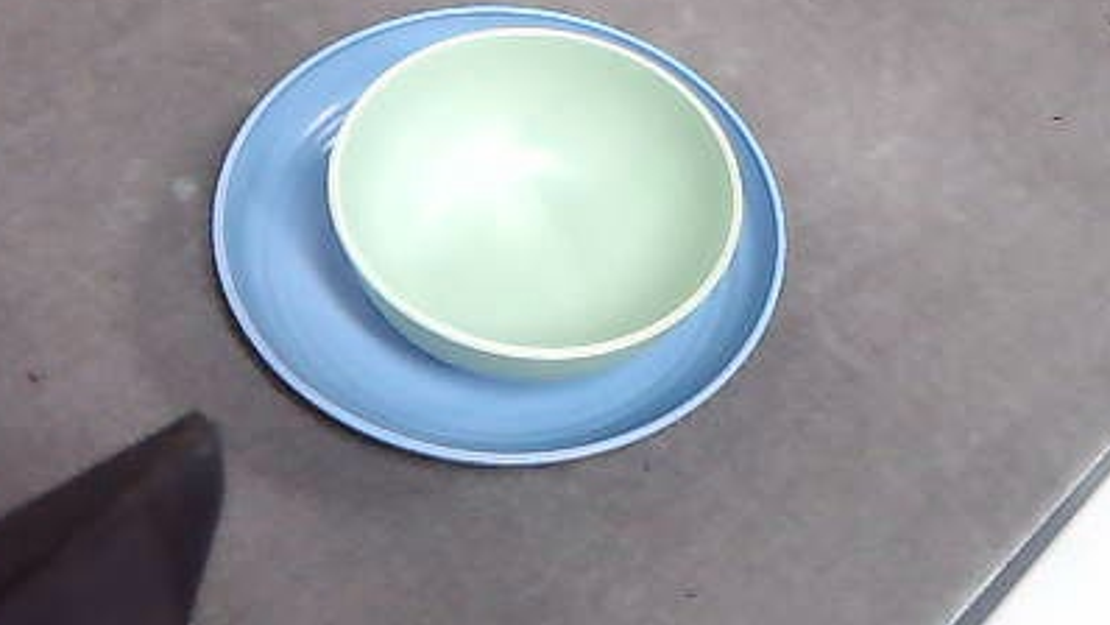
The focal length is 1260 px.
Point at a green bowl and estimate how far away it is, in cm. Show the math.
Position in the image: (536, 193)
Edge pixels: (371, 295), (696, 100)
Size in pixels = √((696 − 371)² + (295 − 100)²) = 379 px
True size ≈ 13.6 cm
Depth = focal length × true size / size in pixels = 1260 × 13.6 / 379 = 45.2 cm
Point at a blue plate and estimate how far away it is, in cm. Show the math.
Position in the image: (313, 325)
Edge pixels: (213, 220), (784, 250)
Size in pixels = √((784 − 213)² + (250 − 220)²) = 572 px
True size ≈ 20.3 cm
Depth = focal length × true size / size in pixels = 1260 × 20.3 / 572 = 44.7 cm
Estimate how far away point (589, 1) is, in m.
0.557
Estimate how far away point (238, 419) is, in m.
0.408
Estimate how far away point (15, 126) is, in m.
0.462
